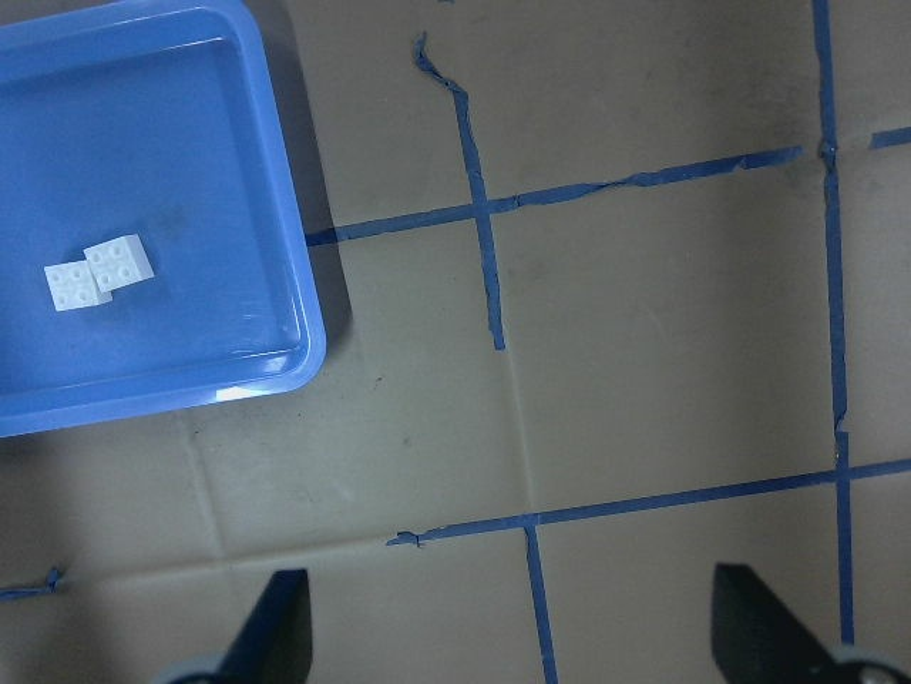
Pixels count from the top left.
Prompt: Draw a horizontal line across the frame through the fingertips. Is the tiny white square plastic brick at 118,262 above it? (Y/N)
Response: Y

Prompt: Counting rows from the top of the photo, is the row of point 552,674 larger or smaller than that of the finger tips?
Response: larger

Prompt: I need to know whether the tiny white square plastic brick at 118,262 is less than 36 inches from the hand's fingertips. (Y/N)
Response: Y

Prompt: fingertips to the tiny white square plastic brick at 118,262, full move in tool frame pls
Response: left: 9.8 inches, up: 3.4 inches, forward: 12.0 inches

